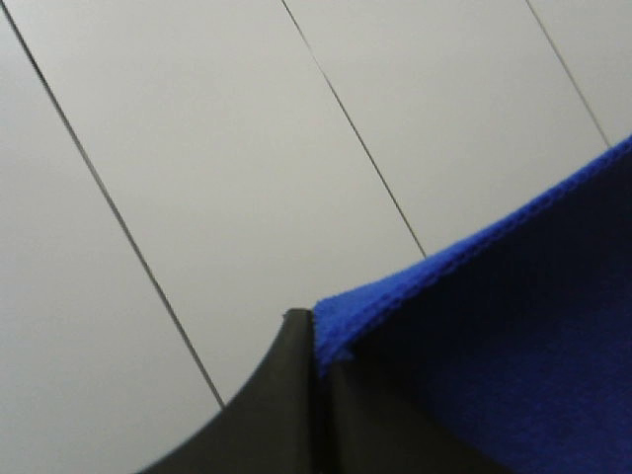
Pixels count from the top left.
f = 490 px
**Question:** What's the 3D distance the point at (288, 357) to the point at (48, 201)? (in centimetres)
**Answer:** Around 48.4 centimetres.

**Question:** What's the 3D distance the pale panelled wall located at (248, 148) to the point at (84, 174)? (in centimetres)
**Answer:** Around 17.0 centimetres.

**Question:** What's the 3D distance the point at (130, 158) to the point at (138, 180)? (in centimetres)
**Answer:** Around 2.4 centimetres.

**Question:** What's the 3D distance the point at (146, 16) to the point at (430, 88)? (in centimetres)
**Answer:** Around 34.2 centimetres.

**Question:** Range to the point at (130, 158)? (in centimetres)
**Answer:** 51.2 centimetres, roughly.

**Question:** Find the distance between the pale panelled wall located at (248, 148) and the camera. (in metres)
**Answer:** Roughly 0.542 metres from the viewpoint.

